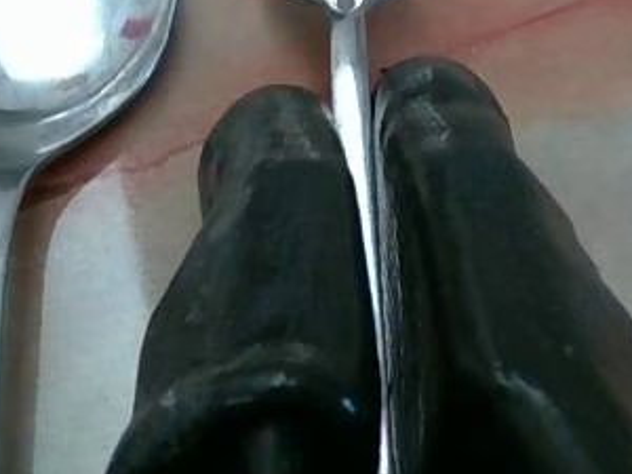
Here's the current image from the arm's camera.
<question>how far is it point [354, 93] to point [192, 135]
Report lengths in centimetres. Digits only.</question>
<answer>2.4</answer>
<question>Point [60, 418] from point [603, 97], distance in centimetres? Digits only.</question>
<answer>8.7</answer>
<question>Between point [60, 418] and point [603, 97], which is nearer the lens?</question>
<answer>point [60, 418]</answer>
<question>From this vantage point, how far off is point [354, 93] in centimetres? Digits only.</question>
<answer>12.0</answer>
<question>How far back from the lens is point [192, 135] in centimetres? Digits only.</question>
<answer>11.1</answer>
